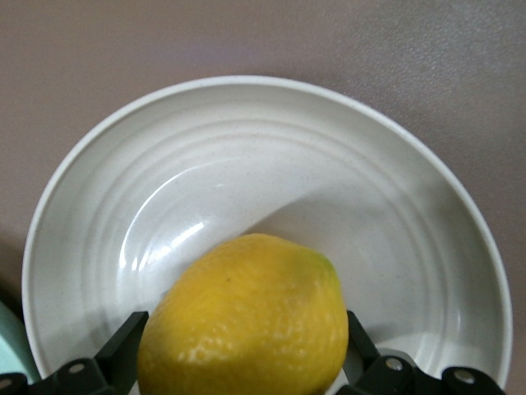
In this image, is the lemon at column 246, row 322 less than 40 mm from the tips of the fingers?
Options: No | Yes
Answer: No
